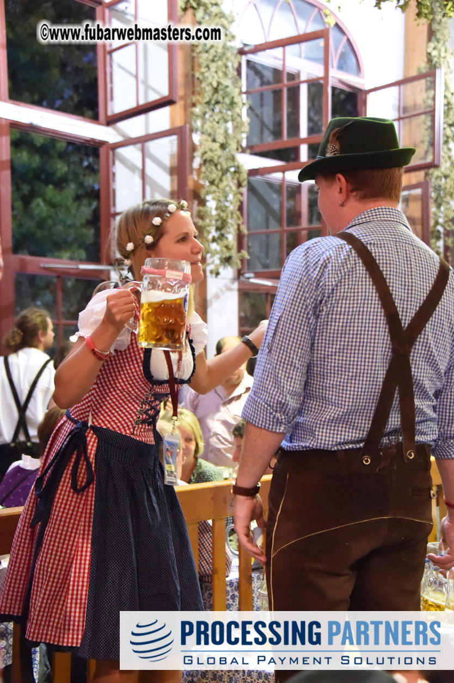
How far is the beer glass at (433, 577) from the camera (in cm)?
217.6
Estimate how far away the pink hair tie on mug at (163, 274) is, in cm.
144.4
